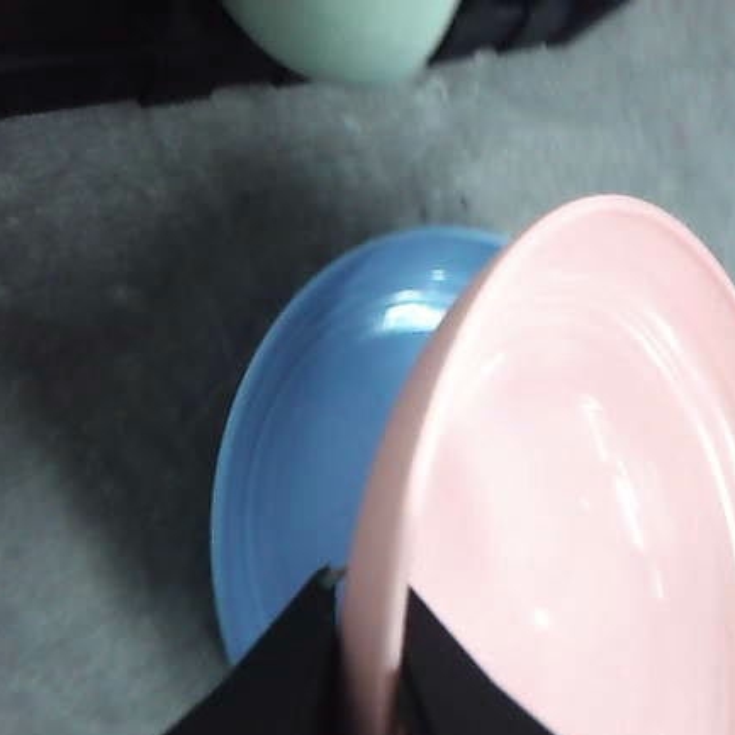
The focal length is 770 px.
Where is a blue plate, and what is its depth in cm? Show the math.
Location: (296, 442)
Edges: (217, 623), (414, 230)
Span in the image = √((414 - 217)² + (623 - 230)²) = 440 px
Real span ≈ 13.2 cm
Distance = focal length × real span / span in the image = 770 × 13.2 / 440 = 23.1 cm
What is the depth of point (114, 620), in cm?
21.7
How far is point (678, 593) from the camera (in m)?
0.224
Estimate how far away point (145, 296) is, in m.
0.235
